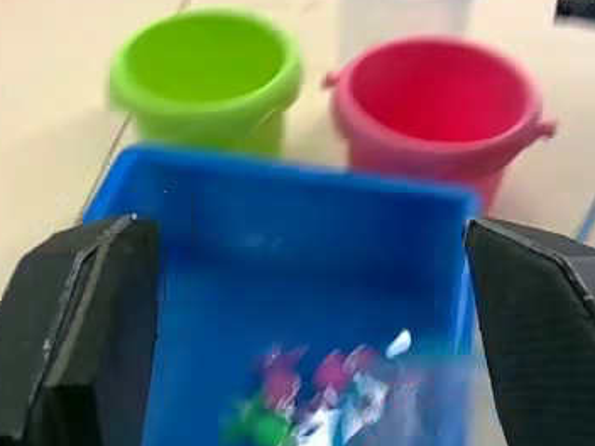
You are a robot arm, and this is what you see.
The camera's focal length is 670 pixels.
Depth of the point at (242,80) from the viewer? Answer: About 44.2 centimeters from the camera.
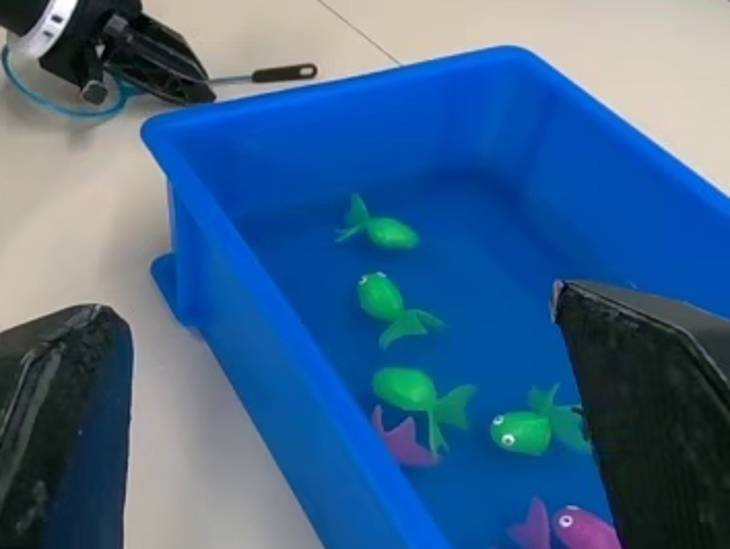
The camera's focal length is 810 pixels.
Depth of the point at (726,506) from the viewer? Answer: About 6.8 centimeters from the camera.
